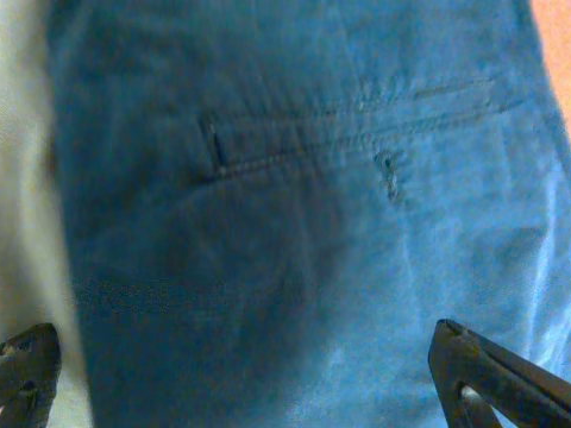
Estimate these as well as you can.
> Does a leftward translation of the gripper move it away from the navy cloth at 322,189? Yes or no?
Yes.
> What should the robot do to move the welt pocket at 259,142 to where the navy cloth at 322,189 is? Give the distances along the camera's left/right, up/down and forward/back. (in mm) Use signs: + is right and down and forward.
(+21, +14, +9)
